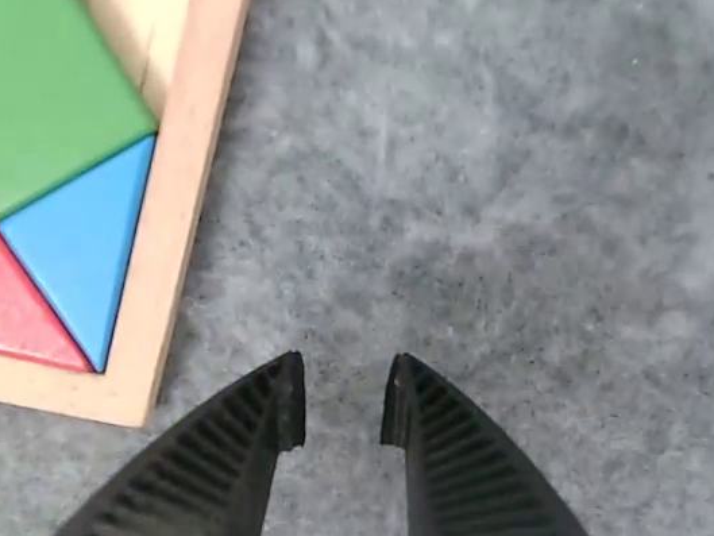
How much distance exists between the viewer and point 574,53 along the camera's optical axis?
13.3 cm

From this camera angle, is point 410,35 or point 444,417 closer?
point 444,417

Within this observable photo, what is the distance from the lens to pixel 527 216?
137 mm

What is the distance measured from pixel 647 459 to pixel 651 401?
0.59 inches

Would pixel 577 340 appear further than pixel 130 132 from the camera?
Yes

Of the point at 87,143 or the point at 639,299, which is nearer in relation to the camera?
the point at 87,143

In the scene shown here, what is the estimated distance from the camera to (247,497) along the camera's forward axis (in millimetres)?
92

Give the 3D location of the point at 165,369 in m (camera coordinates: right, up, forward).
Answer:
(-0.042, -0.022, 0.133)

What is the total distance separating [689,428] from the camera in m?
0.15

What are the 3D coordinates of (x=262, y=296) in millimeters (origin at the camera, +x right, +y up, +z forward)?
(-21, -6, 134)

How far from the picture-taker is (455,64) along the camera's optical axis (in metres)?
0.13

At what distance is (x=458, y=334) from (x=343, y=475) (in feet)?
0.14

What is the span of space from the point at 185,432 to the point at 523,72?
0.10 m

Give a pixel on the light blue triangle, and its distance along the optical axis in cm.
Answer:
[77,245], 11.8 cm

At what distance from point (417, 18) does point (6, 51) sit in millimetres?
80

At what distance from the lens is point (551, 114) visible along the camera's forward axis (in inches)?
5.30

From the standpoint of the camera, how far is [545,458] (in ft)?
0.48

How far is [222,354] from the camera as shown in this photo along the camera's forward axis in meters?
0.14
